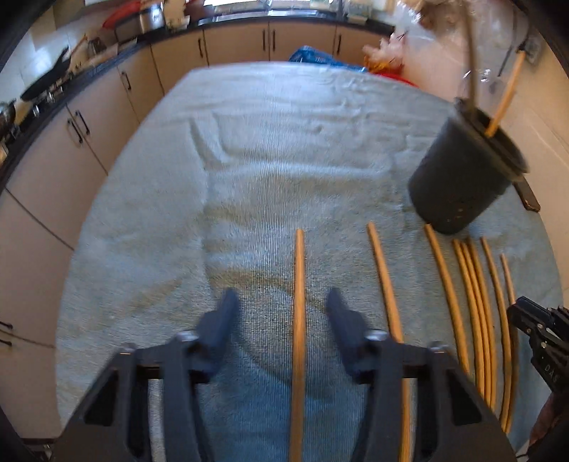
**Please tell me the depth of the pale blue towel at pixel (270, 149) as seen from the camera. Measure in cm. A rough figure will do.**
20 cm

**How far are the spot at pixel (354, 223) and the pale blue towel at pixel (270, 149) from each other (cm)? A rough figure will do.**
10 cm

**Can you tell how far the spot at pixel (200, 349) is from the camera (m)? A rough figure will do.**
0.07 m

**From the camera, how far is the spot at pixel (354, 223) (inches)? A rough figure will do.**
6 in

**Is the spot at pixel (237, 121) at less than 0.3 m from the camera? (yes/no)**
yes

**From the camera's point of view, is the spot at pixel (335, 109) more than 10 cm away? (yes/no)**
yes

